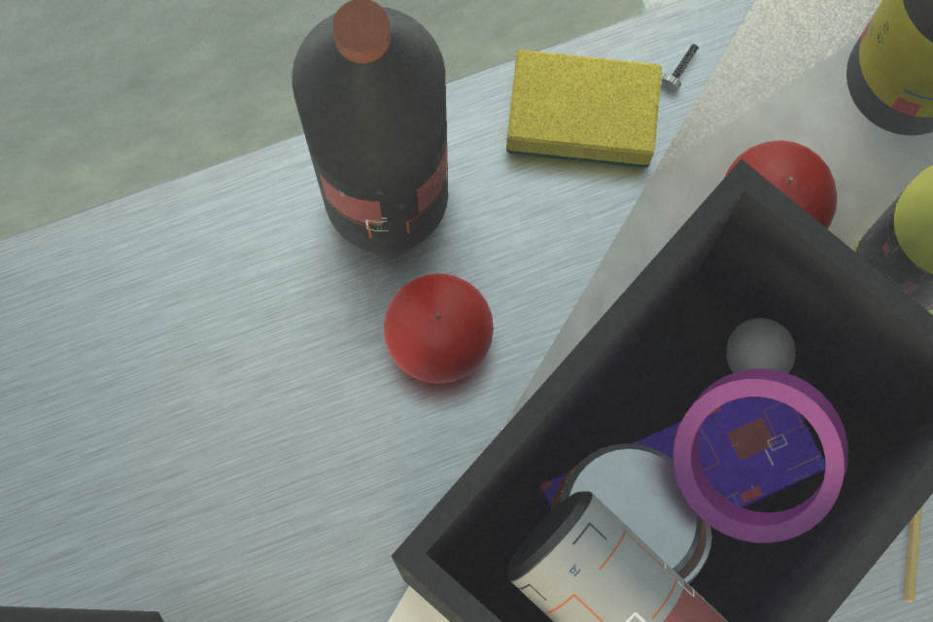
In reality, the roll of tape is 0.095 meters wide.
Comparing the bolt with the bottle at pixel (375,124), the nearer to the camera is the bottle.
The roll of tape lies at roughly 0.983 meters from the camera.
